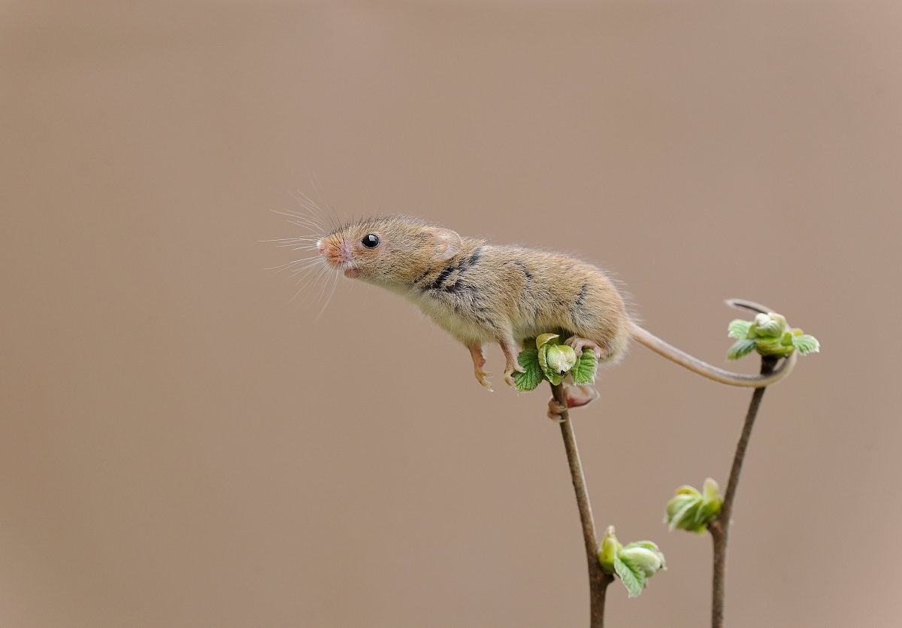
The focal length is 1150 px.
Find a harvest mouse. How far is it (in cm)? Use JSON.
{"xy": [502, 295], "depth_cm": 21.6}
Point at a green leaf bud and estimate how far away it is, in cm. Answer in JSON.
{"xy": [694, 507], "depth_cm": 19.6}
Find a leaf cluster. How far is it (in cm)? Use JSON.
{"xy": [768, 338], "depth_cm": 18.9}
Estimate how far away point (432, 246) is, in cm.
21.6
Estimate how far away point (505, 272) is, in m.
0.219
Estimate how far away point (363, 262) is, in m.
0.214
